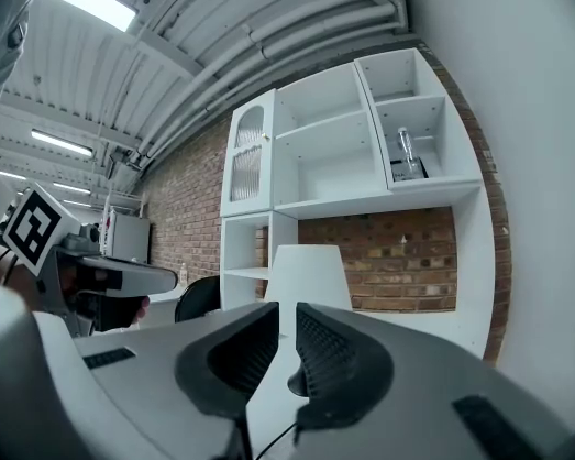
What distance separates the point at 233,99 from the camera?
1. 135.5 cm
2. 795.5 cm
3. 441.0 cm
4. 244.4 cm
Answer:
1
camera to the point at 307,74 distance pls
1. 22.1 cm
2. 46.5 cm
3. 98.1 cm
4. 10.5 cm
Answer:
3
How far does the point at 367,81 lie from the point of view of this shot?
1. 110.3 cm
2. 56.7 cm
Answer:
2
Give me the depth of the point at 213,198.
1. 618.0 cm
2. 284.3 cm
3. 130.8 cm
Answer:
3
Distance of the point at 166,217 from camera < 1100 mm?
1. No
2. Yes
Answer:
1
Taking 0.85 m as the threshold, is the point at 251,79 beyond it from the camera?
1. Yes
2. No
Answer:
1
